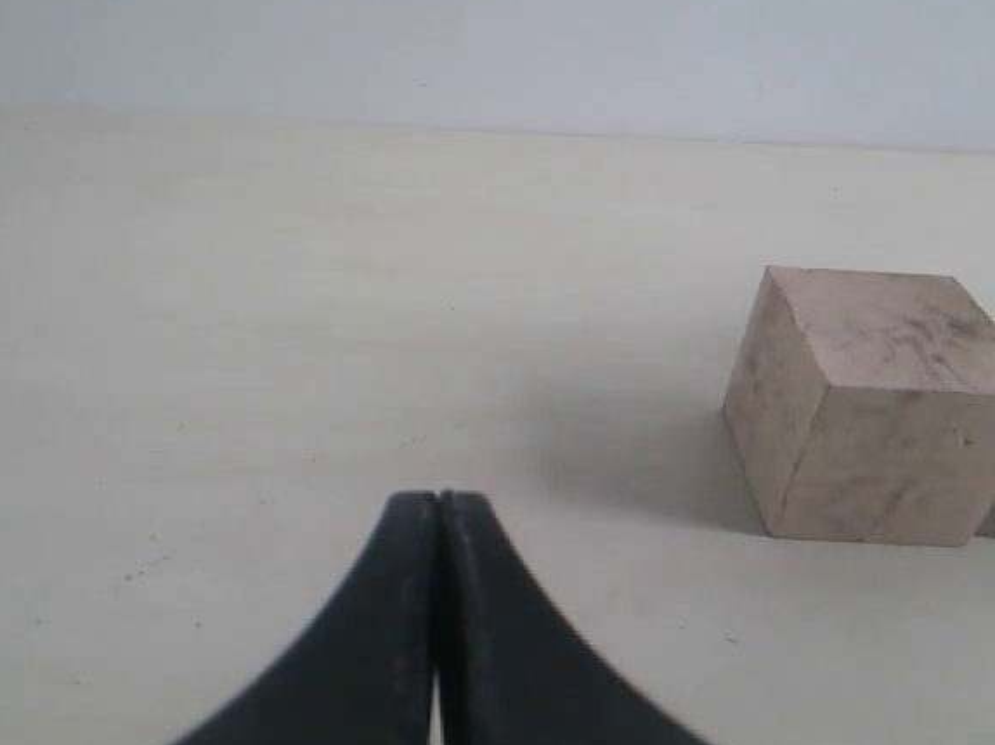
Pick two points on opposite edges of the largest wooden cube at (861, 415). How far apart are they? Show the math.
Real span ≈ 10.5 cm
Edge pixels: (855, 540), (868, 272)
Span in pixels = √((868 − 855)² + (540 − 272)²) = 268 px
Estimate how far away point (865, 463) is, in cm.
30.9
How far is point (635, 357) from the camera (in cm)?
42.6
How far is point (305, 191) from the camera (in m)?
0.575
